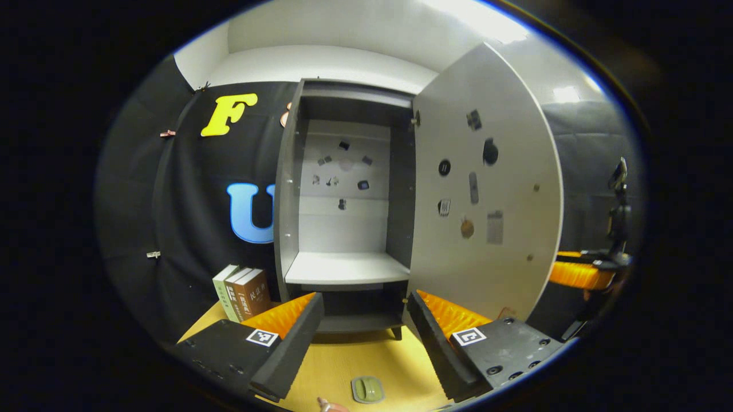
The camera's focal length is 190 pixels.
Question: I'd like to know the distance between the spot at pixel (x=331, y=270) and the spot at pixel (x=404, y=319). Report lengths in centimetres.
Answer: 28.3

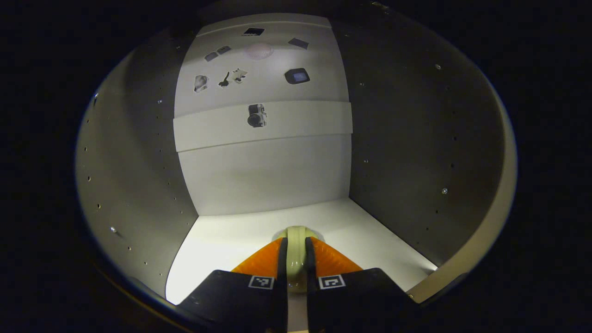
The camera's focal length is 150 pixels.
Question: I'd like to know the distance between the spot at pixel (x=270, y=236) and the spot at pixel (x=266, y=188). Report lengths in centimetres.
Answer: 10.8

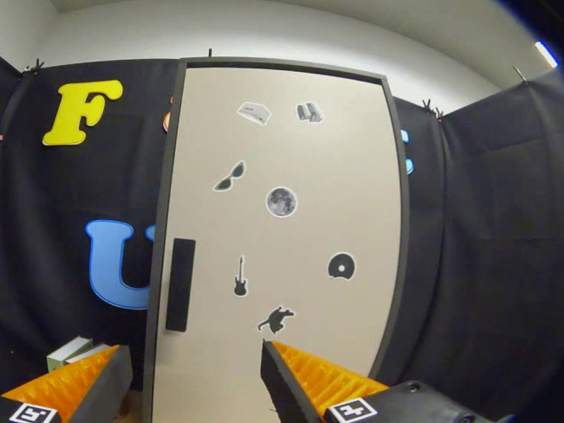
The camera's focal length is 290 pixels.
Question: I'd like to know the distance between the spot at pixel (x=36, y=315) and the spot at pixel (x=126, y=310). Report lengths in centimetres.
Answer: 36.4

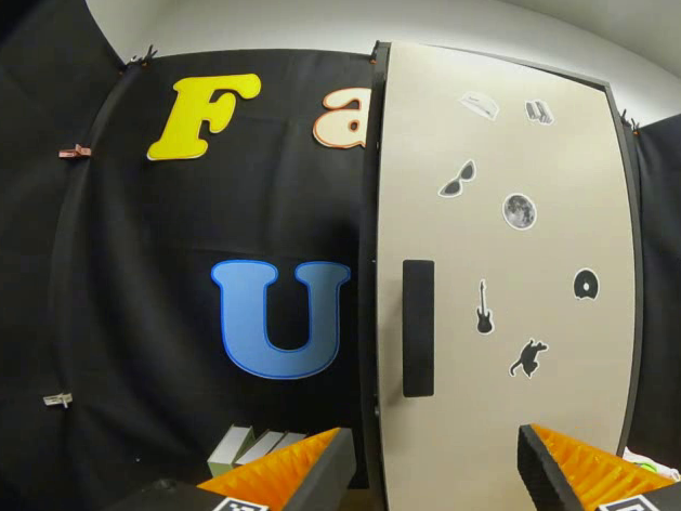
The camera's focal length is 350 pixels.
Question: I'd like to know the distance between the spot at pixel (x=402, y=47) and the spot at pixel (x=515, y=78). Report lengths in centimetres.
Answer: 17.5

